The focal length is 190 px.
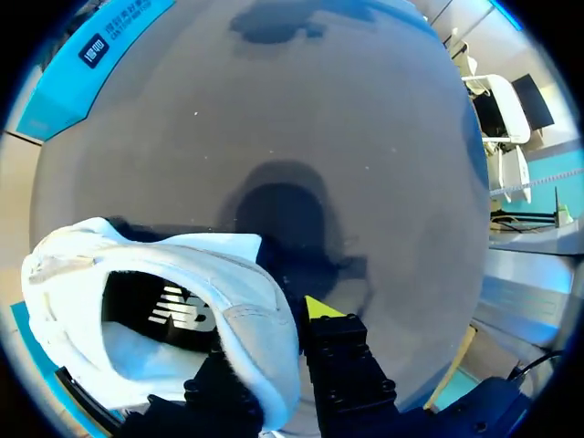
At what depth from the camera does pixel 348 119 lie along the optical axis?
157 mm

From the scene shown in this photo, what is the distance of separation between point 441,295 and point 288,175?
21.5 cm

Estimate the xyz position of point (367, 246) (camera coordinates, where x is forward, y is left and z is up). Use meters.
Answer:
(0.156, -0.066, -0.020)

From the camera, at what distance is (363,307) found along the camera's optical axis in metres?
0.155

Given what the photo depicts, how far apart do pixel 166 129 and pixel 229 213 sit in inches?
4.41

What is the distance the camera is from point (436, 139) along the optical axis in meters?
0.164

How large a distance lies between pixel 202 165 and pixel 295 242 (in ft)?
0.334

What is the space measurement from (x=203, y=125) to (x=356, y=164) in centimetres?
14.2

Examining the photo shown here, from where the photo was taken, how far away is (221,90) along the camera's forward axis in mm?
149

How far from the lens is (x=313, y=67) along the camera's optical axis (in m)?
0.155

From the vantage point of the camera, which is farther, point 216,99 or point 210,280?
point 216,99

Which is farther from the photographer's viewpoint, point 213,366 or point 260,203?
point 260,203

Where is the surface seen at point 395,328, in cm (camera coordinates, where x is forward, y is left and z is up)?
(15.8, -10.9, -10.9)

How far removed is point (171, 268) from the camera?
0.229ft

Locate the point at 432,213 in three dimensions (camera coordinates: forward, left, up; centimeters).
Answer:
(16.2, -14.7, 1.1)

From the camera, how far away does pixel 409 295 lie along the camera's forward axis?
159 mm

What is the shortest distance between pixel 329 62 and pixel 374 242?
0.652 feet

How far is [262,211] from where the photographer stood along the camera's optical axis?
0.150 meters

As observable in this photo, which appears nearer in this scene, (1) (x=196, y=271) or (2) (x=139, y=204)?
(1) (x=196, y=271)

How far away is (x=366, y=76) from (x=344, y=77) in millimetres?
30

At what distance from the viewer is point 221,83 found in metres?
0.149
